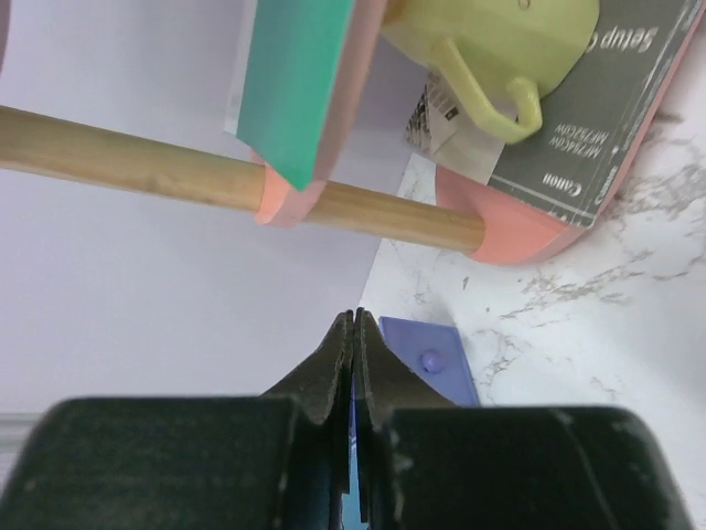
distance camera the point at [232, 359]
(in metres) 0.539 metres
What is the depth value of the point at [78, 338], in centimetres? 45.5 centimetres
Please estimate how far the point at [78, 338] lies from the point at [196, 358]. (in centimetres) 12.6 centimetres
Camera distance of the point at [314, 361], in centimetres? 9.9 centimetres
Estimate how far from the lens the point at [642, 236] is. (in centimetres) 24.3 centimetres
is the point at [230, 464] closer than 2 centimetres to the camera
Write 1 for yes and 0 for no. 0
